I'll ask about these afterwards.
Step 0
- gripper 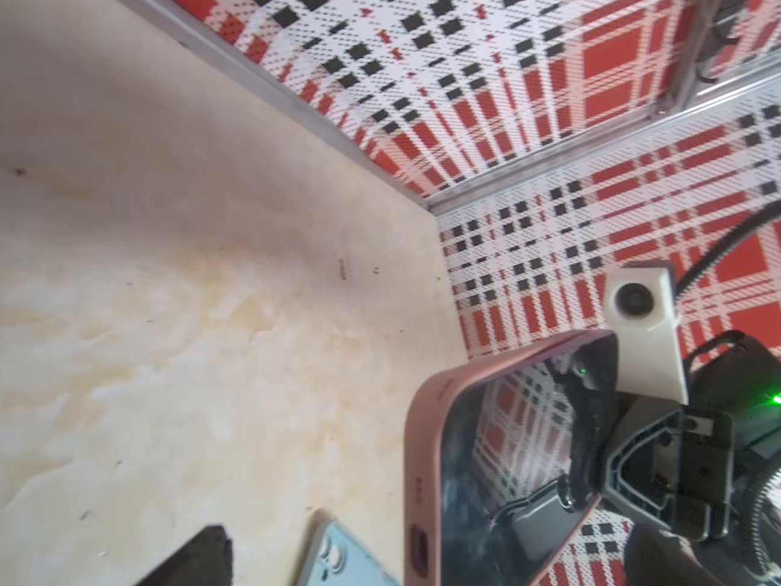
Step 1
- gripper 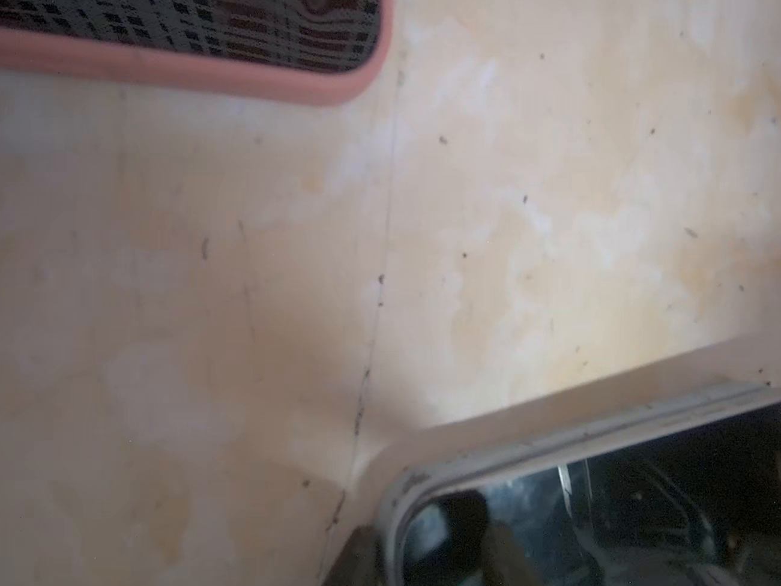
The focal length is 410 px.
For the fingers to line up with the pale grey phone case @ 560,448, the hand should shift 38 mm right.
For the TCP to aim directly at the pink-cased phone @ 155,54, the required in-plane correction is 43 mm left and 94 mm up.
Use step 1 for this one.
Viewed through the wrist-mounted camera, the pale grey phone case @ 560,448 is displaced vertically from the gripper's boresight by 6 mm up.
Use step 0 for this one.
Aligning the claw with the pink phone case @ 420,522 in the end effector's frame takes 1 mm left and 4 mm up.
